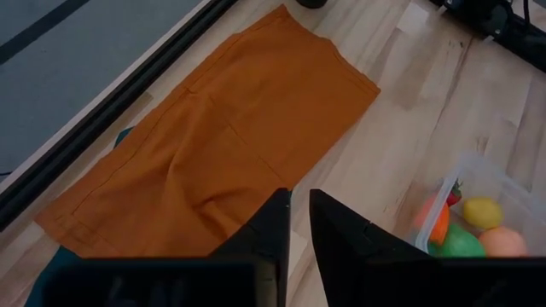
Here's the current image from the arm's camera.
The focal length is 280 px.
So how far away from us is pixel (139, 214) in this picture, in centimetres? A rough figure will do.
32 cm
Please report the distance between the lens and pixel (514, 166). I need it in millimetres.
456 mm
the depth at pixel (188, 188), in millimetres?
323 mm
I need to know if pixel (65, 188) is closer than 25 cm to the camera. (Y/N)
N
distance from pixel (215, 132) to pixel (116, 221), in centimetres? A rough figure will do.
15 cm
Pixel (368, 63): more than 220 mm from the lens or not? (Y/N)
Y
